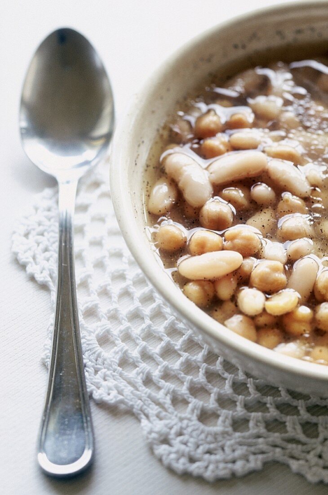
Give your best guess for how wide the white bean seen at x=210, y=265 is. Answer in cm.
1.0

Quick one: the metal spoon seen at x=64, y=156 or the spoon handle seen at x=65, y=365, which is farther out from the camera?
metal spoon

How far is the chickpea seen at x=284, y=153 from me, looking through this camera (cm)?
33.6

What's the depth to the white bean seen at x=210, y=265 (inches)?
12.0

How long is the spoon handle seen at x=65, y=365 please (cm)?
10.2

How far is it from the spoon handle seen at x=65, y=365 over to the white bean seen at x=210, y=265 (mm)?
62

